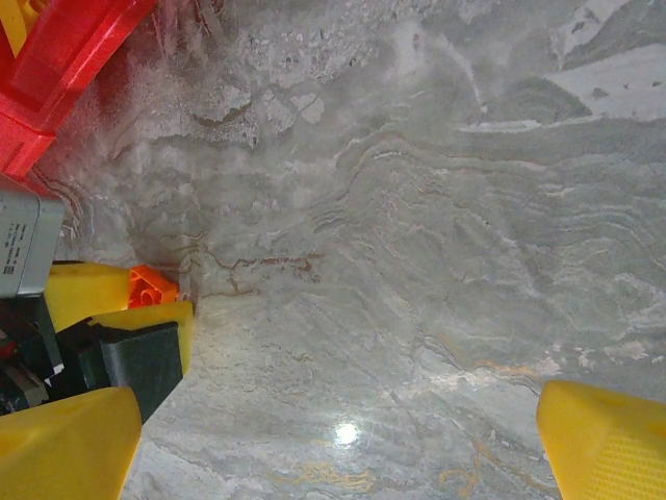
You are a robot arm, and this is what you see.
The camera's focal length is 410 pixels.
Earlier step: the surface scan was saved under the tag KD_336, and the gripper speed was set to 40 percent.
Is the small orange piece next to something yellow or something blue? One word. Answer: Yellow
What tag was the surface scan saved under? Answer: KD_336
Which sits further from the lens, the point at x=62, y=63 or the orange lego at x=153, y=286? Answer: the orange lego
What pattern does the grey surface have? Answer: It has a marble-like pattern of wavy veins and streaks, with some rusty brown and yellowish marks.
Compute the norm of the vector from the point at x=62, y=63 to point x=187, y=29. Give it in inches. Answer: 2.4 in
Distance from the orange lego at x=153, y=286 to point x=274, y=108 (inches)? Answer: 5.1 in
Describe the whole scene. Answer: A grey, marble-patterned surface fills most of the view, with a bright light reflection near the bottom. Along the left side are a red part, a grey box-like device with printed text, and yellow and black parts with a small orange piece. Yellow gripper fingers show at the bottom left and bottom right corners.
